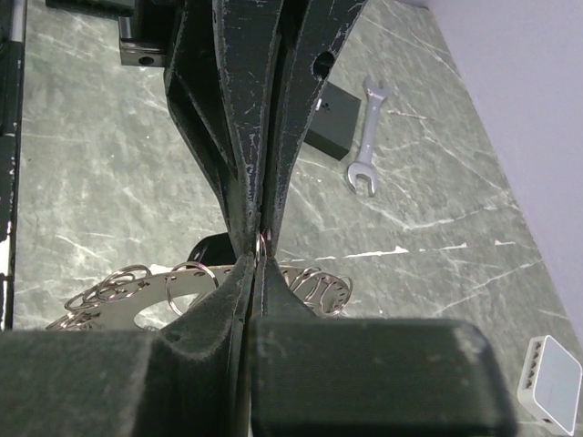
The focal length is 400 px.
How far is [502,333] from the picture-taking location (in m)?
0.532

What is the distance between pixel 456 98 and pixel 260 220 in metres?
0.683

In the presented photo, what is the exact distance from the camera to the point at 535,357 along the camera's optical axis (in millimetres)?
523

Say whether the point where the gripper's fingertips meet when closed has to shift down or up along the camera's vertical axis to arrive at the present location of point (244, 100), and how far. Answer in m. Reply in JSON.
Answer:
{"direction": "up", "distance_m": 0.055}

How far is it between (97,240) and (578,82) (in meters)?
0.688

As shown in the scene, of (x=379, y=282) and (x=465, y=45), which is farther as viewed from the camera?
(x=465, y=45)

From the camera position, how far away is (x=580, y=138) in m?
0.594

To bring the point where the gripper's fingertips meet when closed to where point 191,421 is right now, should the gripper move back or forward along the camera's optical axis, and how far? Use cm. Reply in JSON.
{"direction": "back", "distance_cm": 10.0}

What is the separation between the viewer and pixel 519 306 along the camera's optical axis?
57.0 cm

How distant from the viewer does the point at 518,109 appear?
0.674 meters

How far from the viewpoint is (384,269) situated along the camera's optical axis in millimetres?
490

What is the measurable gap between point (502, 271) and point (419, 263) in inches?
6.09

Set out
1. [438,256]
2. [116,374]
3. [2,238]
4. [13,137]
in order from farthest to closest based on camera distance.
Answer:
[438,256] → [13,137] → [2,238] → [116,374]

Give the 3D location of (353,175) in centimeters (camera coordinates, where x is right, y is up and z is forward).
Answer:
(8.1, 5.7, 52.3)

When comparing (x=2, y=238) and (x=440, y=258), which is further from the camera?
(x=440, y=258)

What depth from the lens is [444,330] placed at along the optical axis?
34 mm

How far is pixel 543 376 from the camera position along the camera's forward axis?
0.505 meters

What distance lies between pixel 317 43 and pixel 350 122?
0.421 meters

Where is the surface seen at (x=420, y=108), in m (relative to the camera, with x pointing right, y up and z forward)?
(0.211, 0.181, 0.658)

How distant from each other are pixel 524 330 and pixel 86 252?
22.02 inches

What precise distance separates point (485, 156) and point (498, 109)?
92 millimetres

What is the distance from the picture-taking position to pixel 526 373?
1.692 feet

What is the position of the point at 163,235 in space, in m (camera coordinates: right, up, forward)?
(-0.126, -0.017, 0.384)

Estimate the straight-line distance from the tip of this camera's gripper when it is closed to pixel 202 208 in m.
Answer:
0.280

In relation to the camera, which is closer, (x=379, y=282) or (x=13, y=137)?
(x=13, y=137)

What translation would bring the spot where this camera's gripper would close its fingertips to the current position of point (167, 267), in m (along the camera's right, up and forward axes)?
(-0.107, -0.029, 0.225)

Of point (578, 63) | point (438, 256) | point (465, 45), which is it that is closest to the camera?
point (438, 256)
